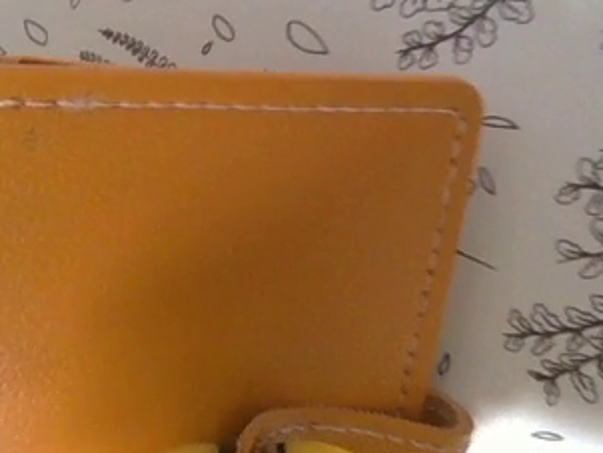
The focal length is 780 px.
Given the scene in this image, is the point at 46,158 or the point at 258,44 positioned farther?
the point at 258,44

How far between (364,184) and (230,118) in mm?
18

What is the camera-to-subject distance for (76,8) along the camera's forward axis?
0.123m

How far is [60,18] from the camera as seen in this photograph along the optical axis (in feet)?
0.408

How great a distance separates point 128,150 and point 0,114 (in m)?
0.013

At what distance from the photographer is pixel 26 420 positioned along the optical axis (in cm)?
8.7

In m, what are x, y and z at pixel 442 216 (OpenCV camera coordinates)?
(0.017, -0.001, 0.095)

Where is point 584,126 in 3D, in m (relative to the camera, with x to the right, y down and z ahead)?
(0.036, -0.013, 0.103)

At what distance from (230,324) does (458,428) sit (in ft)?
0.124

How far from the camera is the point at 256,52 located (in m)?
0.115

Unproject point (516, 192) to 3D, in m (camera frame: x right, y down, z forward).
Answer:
(0.029, -0.005, 0.107)

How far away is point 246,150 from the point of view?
0.273 feet

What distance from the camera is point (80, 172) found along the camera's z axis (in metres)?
0.078

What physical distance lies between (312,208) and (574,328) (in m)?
0.044

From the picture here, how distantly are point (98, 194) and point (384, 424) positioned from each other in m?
0.047

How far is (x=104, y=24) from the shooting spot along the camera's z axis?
4.80 inches

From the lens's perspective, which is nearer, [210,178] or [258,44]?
[210,178]

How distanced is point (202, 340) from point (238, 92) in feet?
0.095

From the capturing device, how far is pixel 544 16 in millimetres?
101

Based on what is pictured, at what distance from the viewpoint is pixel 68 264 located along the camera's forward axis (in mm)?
81
